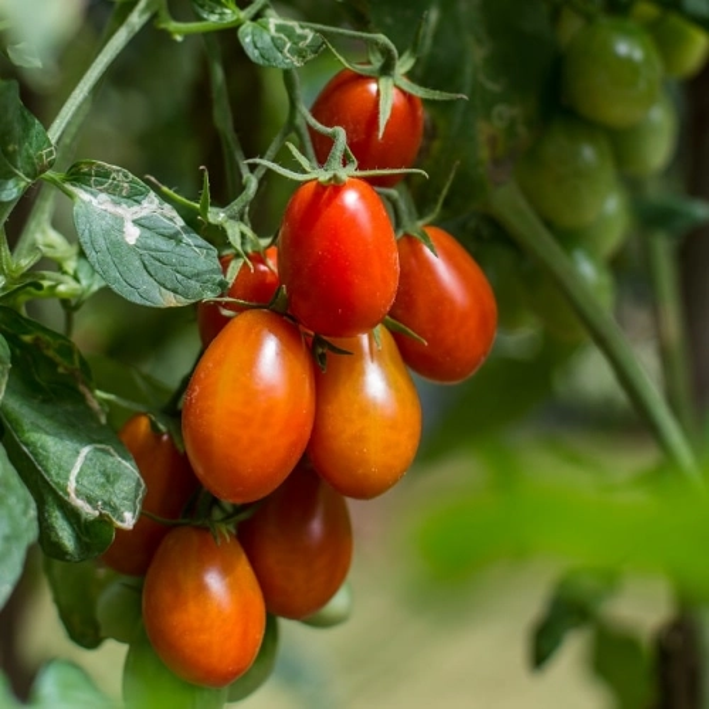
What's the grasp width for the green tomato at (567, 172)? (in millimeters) 37
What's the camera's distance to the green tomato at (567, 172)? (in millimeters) 543
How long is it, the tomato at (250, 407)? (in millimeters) 50
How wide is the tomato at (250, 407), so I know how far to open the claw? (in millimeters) 33
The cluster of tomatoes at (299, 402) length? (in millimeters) 169
